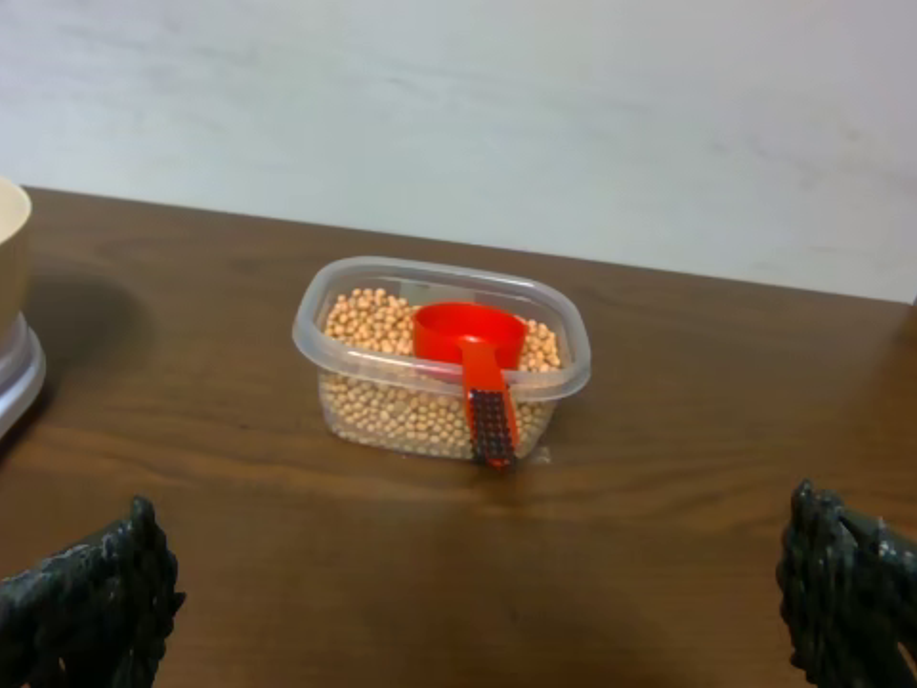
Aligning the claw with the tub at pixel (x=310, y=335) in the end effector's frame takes 7.7 centimetres left and 5.4 centimetres down.
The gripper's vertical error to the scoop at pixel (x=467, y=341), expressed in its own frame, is 6.3 centimetres down.
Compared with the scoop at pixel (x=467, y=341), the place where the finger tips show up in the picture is lower.
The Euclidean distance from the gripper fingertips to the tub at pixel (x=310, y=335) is 22.9 centimetres.
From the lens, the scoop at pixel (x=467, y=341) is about 32.2 centimetres away.
